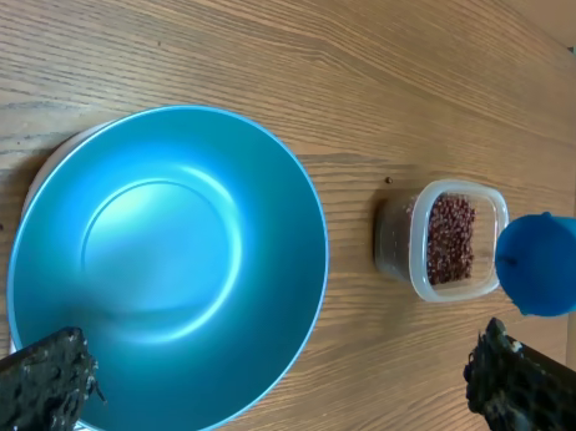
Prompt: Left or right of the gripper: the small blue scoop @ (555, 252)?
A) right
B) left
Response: A) right

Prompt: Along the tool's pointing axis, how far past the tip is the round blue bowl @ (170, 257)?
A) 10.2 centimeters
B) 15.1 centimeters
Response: B) 15.1 centimeters

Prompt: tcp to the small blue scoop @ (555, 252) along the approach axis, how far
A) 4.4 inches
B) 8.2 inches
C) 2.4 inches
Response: B) 8.2 inches

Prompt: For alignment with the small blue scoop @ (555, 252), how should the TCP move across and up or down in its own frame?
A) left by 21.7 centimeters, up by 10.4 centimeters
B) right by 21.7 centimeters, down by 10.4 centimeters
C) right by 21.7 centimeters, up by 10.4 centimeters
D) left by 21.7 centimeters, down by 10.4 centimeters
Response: B) right by 21.7 centimeters, down by 10.4 centimeters

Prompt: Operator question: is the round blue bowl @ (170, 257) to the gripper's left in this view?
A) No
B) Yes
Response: B) Yes

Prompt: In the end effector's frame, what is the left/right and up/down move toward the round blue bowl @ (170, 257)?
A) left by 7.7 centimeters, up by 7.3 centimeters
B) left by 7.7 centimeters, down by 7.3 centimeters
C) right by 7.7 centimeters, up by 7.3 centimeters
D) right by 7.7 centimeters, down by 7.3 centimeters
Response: B) left by 7.7 centimeters, down by 7.3 centimeters

